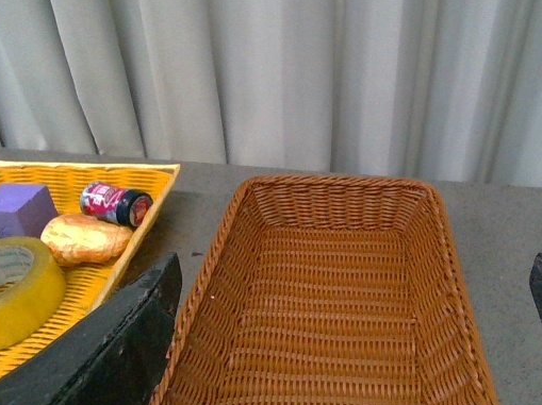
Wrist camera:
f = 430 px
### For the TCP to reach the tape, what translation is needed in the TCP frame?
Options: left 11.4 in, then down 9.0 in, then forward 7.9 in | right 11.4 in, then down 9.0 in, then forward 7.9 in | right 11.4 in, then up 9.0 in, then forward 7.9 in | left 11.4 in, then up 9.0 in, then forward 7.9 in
left 11.4 in, then down 9.0 in, then forward 7.9 in

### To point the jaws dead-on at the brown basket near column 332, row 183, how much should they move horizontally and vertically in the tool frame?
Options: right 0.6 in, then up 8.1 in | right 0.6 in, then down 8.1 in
right 0.6 in, then down 8.1 in

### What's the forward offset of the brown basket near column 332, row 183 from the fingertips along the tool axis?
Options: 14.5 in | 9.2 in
14.5 in

